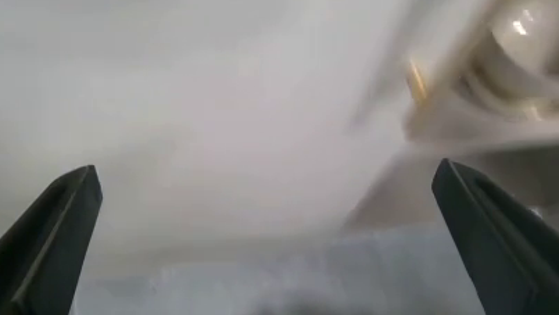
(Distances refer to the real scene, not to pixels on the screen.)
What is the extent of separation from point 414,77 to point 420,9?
65 millimetres

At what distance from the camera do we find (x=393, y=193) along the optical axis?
776 mm

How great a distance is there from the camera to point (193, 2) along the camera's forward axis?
204 millimetres

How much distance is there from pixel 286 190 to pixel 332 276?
1.345 ft

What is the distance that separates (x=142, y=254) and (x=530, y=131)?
19.57 inches

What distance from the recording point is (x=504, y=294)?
0.327 feet

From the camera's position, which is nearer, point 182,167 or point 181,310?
point 182,167

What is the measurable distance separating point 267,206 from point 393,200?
0.338 metres

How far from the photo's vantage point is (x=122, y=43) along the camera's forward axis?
0.714ft

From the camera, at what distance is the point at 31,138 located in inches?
11.06

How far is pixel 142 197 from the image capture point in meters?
0.415

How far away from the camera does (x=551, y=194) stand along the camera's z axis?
789 millimetres

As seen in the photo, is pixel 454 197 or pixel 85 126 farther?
pixel 85 126

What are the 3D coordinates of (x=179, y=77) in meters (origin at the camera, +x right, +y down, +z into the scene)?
(-0.056, -0.045, 0.254)

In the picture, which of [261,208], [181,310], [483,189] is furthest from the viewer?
[181,310]

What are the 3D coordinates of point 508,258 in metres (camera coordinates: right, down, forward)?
(0.048, 0.022, 0.098)

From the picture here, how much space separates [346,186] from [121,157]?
0.832ft

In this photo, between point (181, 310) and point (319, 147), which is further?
point (181, 310)

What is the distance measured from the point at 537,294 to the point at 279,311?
0.745 meters

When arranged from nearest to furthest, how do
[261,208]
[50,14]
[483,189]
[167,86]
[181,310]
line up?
1. [483,189]
2. [50,14]
3. [167,86]
4. [261,208]
5. [181,310]

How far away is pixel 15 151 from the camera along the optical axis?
0.292 meters

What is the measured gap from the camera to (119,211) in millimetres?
440

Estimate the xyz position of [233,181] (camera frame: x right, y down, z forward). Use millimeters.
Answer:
(-44, 22, 421)
